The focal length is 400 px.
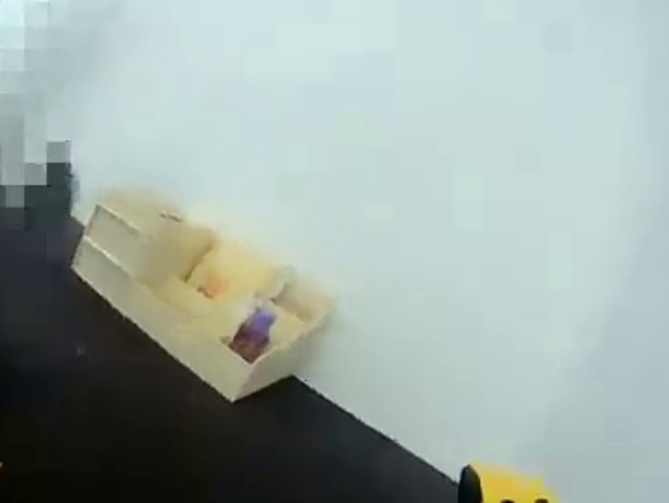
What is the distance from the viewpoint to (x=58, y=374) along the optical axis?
10.97 inches

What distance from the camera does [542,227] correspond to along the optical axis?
1.853ft

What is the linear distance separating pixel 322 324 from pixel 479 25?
0.61m

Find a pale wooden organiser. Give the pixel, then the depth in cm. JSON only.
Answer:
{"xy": [189, 292], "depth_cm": 54.0}

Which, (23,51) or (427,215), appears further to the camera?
(23,51)

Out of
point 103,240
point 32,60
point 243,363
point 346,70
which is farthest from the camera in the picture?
point 32,60

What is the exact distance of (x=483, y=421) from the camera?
55.2cm

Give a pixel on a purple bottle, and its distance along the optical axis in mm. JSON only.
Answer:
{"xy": [255, 331], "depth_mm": 462}

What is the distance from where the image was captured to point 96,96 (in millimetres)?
838

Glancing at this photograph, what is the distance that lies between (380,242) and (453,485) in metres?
0.40

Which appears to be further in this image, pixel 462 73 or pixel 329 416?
pixel 462 73

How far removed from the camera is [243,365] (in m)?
0.43

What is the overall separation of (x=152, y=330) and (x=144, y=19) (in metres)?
0.84

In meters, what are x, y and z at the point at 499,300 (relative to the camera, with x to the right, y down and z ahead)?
(0.258, 0.067, 0.571)

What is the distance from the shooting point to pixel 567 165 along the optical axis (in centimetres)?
56.2

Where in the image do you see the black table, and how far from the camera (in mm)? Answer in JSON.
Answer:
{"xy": [114, 460], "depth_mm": 228}

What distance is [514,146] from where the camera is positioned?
58.7 centimetres

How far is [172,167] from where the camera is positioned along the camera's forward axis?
2.431 feet

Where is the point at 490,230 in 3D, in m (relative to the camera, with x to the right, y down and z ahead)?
(0.245, -0.036, 0.585)

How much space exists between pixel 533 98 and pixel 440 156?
0.21 metres
